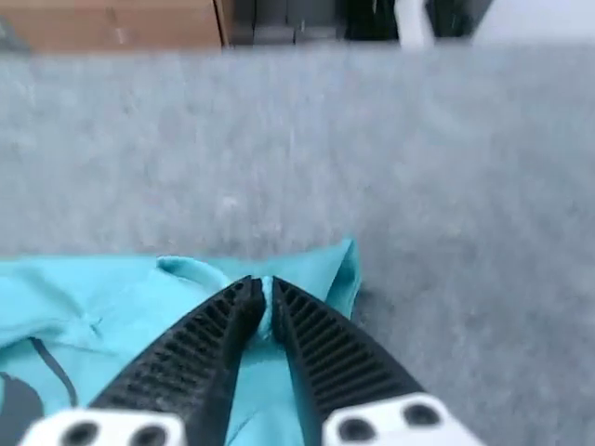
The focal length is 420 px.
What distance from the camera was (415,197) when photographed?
222 mm

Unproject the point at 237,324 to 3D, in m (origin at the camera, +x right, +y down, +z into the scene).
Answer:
(-0.014, 0.028, 0.110)

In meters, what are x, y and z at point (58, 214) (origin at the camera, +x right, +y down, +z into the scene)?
(-0.125, -0.001, 0.226)

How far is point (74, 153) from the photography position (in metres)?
0.237

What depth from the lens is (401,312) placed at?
0.204 metres

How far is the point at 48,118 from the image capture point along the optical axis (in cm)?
24.5

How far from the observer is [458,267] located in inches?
8.27

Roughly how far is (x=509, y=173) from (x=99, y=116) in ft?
0.755

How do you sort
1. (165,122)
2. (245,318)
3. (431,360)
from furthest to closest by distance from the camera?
1. (165,122)
2. (431,360)
3. (245,318)

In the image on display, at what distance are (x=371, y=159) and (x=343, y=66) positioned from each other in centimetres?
6.5

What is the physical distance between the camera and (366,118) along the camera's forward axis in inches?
9.38

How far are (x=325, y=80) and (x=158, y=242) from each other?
133 millimetres

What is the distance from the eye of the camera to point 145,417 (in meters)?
0.075

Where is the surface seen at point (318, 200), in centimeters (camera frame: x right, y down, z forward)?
(1.4, -0.8, 22.3)

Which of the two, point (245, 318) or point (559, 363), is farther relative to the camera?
point (559, 363)

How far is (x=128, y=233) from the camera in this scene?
0.221 m

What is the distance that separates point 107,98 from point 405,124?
17.3cm

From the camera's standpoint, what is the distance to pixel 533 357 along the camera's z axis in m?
0.199

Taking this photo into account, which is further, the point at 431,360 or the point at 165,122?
the point at 165,122

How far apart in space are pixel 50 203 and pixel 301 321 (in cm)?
18.0

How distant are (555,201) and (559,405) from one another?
0.100 m

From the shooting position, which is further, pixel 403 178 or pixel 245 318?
pixel 403 178

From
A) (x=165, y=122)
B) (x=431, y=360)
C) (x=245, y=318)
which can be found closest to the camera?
(x=245, y=318)
